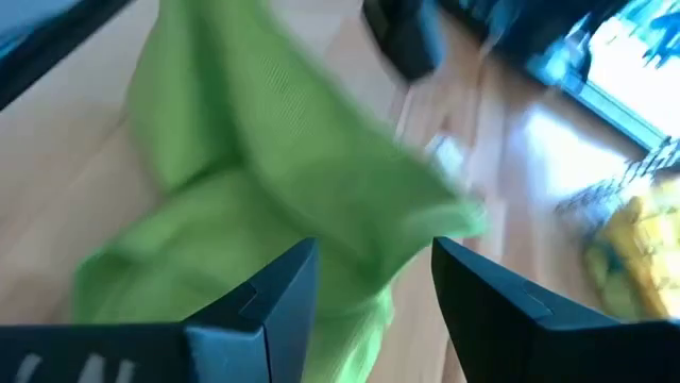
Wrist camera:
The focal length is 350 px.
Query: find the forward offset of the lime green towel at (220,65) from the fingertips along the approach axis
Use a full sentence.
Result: Measured along the approach axis, the fingertips are short of the lime green towel by 8 centimeters.
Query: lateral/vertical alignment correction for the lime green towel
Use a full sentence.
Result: Relative to where the gripper currently aims, the lime green towel lies 7 centimeters to the left and 5 centimeters up.
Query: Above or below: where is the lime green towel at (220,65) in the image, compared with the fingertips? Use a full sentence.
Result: The lime green towel at (220,65) appears above the fingertips in the image.
